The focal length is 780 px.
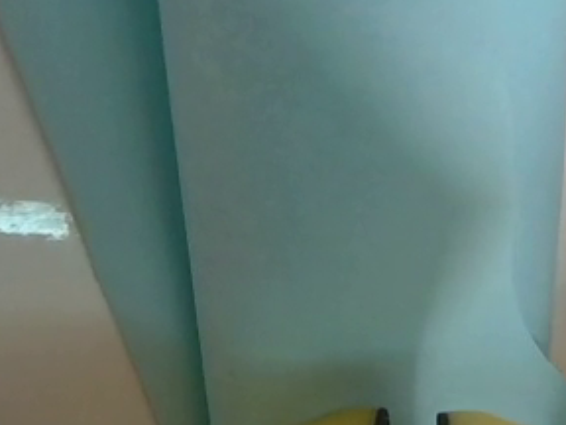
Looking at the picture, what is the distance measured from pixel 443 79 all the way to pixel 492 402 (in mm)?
47

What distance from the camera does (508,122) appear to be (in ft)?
0.323

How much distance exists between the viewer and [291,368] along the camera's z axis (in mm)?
89

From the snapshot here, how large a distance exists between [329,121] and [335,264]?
0.016 m

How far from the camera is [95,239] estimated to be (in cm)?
7.7

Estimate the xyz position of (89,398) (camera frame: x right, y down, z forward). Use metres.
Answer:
(-0.018, 0.018, 0.079)

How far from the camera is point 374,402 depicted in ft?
0.316

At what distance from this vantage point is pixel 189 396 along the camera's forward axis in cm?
8.5

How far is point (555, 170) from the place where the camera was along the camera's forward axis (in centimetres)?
11.4

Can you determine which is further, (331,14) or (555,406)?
(555,406)

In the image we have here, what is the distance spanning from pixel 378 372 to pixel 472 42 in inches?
1.66

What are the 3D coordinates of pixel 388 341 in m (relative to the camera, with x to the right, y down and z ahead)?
(0.013, 0.016, 0.096)

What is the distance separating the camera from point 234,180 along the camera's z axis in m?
0.081

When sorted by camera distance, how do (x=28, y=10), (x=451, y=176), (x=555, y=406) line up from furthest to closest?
(x=555, y=406) > (x=451, y=176) > (x=28, y=10)

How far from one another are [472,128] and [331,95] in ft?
0.071

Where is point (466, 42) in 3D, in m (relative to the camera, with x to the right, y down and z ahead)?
(0.022, -0.021, 0.092)

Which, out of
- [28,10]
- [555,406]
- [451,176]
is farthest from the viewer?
[555,406]

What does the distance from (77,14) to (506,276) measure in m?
0.065

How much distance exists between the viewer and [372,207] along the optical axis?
90mm

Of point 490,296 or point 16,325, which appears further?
point 490,296

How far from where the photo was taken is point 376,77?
0.284 ft
